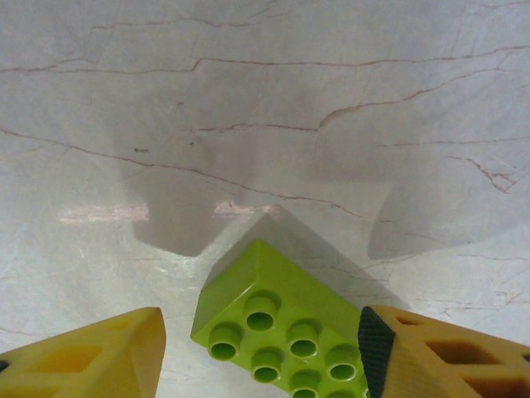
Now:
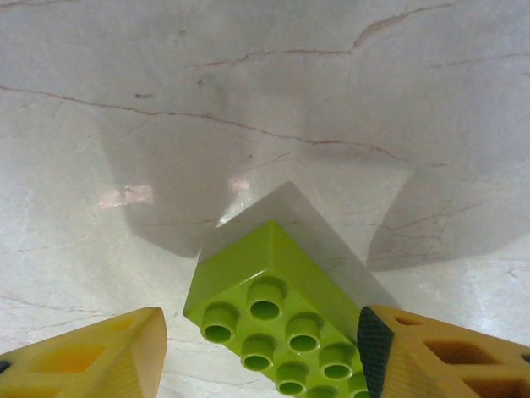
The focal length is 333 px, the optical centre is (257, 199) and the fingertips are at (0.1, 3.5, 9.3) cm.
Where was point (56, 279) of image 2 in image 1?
[35, 306]
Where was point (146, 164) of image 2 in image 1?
[138, 207]
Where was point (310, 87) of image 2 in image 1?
[284, 153]
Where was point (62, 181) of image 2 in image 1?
[57, 217]
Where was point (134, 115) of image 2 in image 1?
[131, 165]
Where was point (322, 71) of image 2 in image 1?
[294, 142]
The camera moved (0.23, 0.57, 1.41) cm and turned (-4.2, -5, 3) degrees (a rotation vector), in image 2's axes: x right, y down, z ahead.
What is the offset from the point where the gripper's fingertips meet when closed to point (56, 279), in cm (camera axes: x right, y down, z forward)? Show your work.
Match in image 1: (35, 306)
Lens distortion: small
Without the rotation = (35, 306) rotated by (4.2, 5, -3) degrees = (84, 285)
Parallax in x = 84 - 56 = 28 px
Pixels from centre = 84 - 257 = -173 px
Depth = (focal length * move right - pixels from centre * move ahead) / parallax = (333 * 0.23 - (-173) * 1.41) / 28 = (76.59 - (-243.93)) / 28 = 320.52 / 28 = 11.4 cm
Right of the camera = (x - centre x) * depth / focal length = (56 - 257) * 11.4 / 333 = -6.9 cm
Down from the camera = (y - centre y) * depth / focal length = (279 - 199) * 11.4 / 333 = 2.7 cm
From the fingertips = (right, down, depth) - fingertips = (-6.9, 2.7, 11.4) - (0.1, 3.5, 9.3) = (-7.0, -0.8, 2.1) cm
Between the fingers? no
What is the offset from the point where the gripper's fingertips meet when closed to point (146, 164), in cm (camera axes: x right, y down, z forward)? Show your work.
Match in image 1: (138, 207)
Lens distortion: small
Without the rotation = (138, 207) rotated by (4.2, 5, -3) degrees = (170, 188)
Parallax in x = 170 - 146 = 24 px
Pixels from centre = 170 - 257 = -87 px
Depth = (focal length * move right - pixels from centre * move ahead) / parallax = (333 * 0.23 - (-87) * 1.41) / 24 = (76.59 - (-122.67)) / 24 = 199.26 / 24 = 8.3 cm
Right of the camera = (x - centre x) * depth / focal length = (146 - 257) * 8.3 / 333 = -2.8 cm
Down from the camera = (y - centre y) * depth / focal length = (164 - 199) * 8.3 / 333 = -0.9 cm
From the fingertips = (right, down, depth) - fingertips = (-2.8, -0.9, 8.3) - (0.1, 3.5, 9.3) = (-2.9, -4.4, -1.0) cm
Between the fingers? no
